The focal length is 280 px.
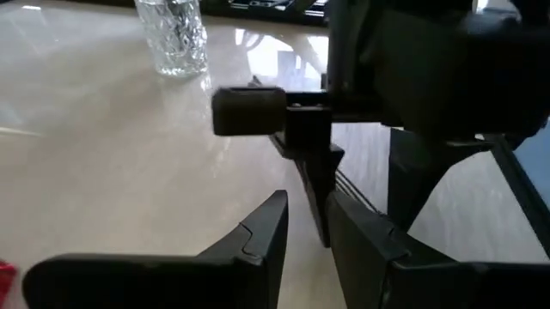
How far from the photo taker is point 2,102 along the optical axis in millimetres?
282

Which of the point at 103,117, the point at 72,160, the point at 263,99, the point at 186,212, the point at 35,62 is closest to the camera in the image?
the point at 263,99

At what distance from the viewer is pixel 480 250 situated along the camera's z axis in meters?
0.19

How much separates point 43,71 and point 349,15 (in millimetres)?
369

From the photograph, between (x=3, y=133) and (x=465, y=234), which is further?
(x=3, y=133)

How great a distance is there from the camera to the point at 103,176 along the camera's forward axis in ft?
0.71

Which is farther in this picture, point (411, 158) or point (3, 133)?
point (3, 133)

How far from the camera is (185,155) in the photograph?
0.24 meters

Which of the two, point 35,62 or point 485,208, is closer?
point 485,208

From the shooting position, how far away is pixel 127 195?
206 mm

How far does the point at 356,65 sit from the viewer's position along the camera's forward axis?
139 millimetres

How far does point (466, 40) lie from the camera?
0.279 feet

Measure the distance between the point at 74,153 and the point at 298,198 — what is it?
0.19 metres

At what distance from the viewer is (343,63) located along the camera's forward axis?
0.15 m

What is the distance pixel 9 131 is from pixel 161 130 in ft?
0.44

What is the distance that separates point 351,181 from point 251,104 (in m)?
0.13

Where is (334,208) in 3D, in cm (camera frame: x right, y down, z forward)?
(1.9, 1.7, 9.1)

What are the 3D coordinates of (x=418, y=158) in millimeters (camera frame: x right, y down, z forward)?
(85, 1, 167)

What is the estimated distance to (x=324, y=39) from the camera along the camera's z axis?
1.411 ft

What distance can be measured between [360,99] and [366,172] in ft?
0.35

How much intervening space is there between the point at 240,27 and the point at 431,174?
15.50 inches

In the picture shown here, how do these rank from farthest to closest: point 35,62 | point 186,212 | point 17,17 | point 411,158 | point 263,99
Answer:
point 17,17, point 35,62, point 186,212, point 411,158, point 263,99

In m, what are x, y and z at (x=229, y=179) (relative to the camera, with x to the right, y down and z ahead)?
(-0.039, 0.018, 0.222)
